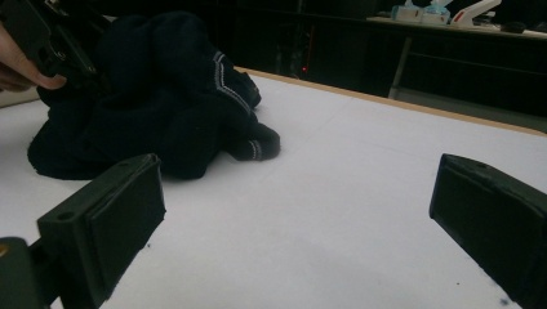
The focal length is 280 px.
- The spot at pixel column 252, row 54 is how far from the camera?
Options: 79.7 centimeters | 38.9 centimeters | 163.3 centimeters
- 163.3 centimeters
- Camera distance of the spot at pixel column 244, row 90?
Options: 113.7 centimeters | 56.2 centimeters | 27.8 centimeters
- 27.8 centimeters
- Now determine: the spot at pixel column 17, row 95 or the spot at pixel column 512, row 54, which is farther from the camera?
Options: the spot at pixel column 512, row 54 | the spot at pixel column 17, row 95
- the spot at pixel column 512, row 54
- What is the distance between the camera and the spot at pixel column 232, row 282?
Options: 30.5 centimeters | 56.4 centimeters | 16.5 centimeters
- 16.5 centimeters
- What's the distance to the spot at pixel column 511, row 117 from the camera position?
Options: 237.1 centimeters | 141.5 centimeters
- 141.5 centimeters
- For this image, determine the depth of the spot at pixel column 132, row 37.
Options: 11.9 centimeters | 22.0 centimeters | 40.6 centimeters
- 22.0 centimeters
